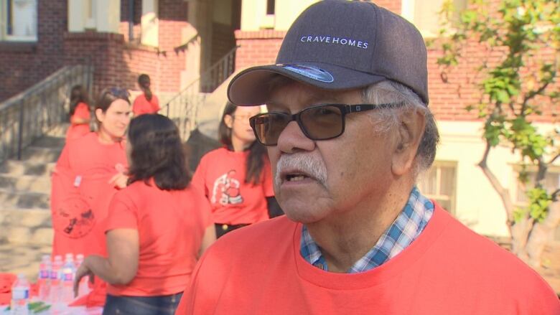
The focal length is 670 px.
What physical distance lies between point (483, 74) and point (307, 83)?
752cm

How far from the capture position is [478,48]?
947cm

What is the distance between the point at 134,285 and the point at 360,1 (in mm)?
2437

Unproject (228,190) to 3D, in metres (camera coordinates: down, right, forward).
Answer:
(0.25, -0.38, 5.01)

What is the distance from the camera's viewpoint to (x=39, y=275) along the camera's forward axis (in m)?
4.56

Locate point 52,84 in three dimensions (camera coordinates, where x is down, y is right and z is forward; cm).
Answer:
(-136, -423, 1250)

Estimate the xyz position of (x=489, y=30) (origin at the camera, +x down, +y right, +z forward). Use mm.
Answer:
(-1205, 1985, 6391)

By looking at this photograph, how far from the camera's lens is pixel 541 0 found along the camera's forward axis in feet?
19.1

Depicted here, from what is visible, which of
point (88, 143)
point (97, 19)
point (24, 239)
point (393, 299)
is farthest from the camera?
point (97, 19)

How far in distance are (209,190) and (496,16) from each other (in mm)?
5399

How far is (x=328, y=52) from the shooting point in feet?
5.45

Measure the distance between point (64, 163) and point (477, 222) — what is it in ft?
19.3

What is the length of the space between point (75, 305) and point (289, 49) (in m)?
3.14

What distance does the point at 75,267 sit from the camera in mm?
4848

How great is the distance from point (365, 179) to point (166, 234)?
7.10 feet

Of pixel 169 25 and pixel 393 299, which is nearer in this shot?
pixel 393 299

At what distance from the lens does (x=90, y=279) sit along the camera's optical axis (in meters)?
3.94

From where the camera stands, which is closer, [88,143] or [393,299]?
[393,299]

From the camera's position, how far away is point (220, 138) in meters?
5.27

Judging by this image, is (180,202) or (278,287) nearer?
(278,287)

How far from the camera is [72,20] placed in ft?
42.9

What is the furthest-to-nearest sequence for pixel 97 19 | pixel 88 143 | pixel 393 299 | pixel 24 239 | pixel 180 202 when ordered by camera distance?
pixel 97 19
pixel 24 239
pixel 88 143
pixel 180 202
pixel 393 299

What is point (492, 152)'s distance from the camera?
30.8 feet
